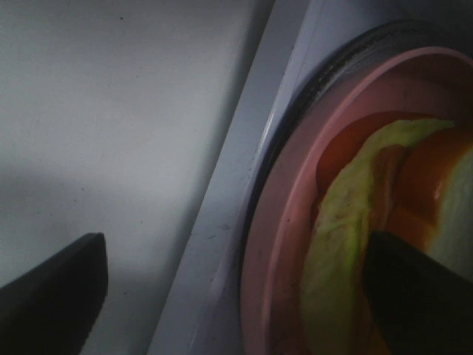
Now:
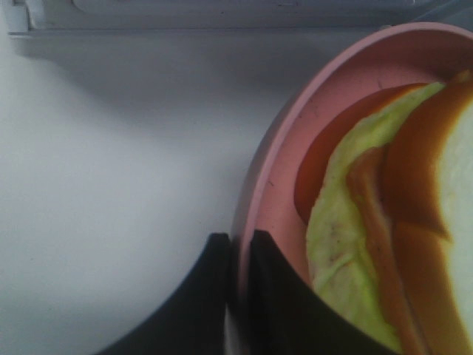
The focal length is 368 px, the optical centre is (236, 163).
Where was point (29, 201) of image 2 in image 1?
out of view
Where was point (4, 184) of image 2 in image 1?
out of view
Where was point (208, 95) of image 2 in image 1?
out of view
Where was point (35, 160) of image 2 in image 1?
out of view
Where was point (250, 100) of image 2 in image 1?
out of view
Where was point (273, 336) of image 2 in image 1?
on the gripper
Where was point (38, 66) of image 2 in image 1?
out of view
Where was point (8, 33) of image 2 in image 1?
out of view
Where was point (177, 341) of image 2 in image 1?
on the gripper
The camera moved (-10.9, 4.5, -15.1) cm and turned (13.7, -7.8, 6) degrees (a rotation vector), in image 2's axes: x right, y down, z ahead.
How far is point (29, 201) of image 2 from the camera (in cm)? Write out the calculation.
Match in image 1: out of view, so can't triangulate
Depth by eye ≈ 22.0 cm
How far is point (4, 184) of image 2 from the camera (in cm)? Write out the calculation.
Match in image 1: out of view, so can't triangulate
Depth by eye ≈ 21.5 cm
